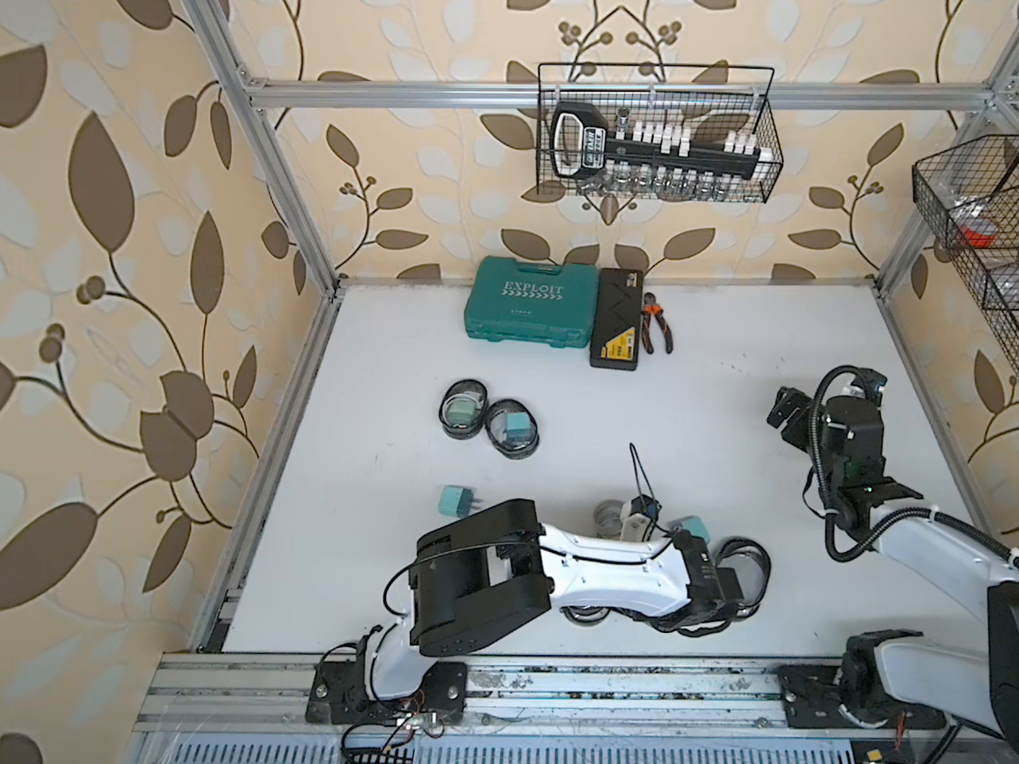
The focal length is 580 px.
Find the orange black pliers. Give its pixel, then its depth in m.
(652, 312), 1.169 m
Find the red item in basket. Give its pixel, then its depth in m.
(980, 233), 0.821 m
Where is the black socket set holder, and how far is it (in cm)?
(583, 140), 85.6 cm
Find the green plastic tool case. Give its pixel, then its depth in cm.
(508, 300), 114.2 cm
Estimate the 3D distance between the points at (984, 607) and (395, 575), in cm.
48.4
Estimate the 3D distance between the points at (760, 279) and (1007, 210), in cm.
46.3
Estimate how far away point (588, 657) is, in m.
0.786
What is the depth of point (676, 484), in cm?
93.1
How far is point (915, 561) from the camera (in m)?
0.579
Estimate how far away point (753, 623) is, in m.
0.810
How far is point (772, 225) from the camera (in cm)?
115.8
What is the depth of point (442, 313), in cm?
119.7
